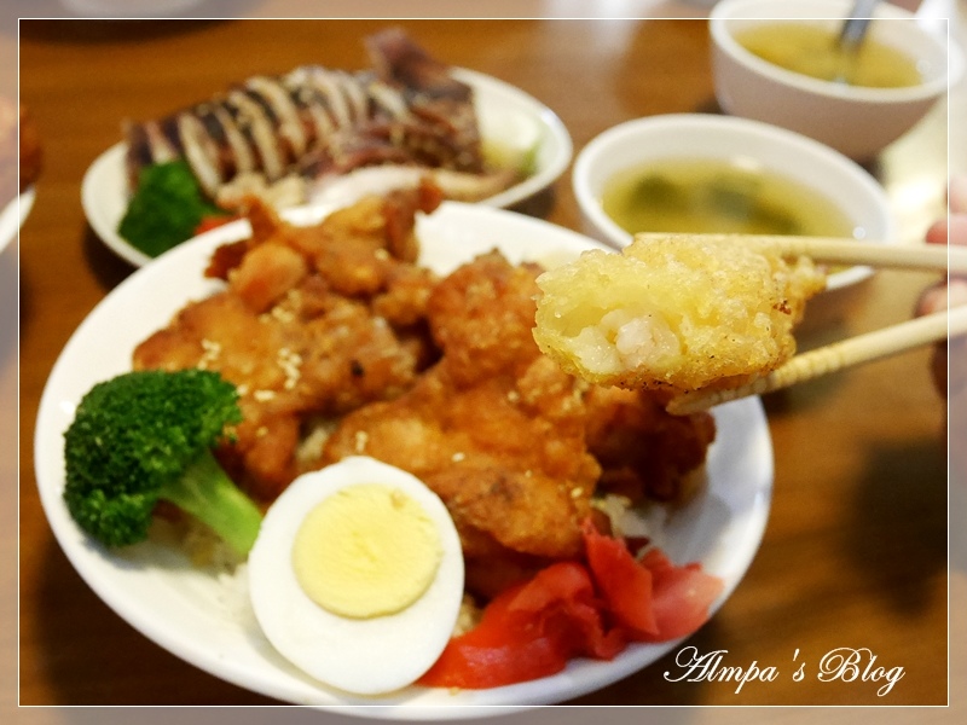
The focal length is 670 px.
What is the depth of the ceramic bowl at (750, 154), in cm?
27.9
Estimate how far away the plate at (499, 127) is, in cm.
33.2
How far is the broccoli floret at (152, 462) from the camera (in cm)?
17.4
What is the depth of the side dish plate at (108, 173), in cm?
33.2
